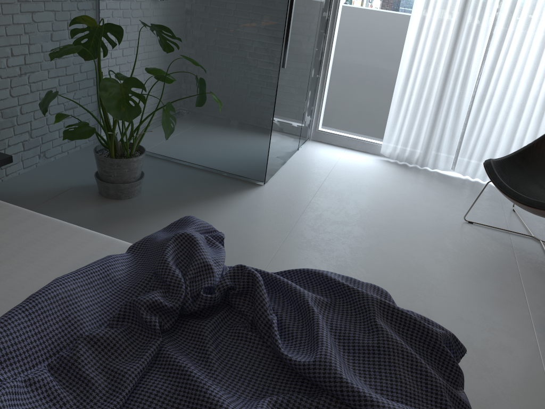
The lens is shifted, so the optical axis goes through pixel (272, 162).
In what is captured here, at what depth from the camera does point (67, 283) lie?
1195 mm

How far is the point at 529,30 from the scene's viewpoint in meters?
3.49

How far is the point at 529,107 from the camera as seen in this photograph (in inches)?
143

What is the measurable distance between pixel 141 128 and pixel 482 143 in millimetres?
2718

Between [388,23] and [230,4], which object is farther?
[388,23]

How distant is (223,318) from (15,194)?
6.86ft

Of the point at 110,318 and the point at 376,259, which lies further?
the point at 376,259

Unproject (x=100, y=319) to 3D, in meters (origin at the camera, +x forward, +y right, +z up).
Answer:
(1.18, -0.43, -0.39)

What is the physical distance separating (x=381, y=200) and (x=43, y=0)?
8.38 feet

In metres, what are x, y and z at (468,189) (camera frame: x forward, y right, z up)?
(3.73, 1.56, -0.22)

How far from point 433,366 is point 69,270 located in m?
1.11

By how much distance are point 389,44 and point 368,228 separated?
1.77 metres

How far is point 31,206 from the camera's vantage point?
105 inches

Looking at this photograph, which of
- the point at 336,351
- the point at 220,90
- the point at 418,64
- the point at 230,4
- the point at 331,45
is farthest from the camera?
the point at 331,45

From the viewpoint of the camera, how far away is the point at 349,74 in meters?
4.14

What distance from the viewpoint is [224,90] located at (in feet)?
10.5

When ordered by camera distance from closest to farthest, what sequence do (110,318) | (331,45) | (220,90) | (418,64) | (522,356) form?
(110,318)
(522,356)
(220,90)
(418,64)
(331,45)

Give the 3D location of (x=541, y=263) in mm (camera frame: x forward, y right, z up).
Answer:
(2789, 1593, -601)

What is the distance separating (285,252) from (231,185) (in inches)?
33.7

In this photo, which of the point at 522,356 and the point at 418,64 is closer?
the point at 522,356

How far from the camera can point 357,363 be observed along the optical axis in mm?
1090

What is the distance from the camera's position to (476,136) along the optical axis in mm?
3831

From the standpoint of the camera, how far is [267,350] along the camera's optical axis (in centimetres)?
115
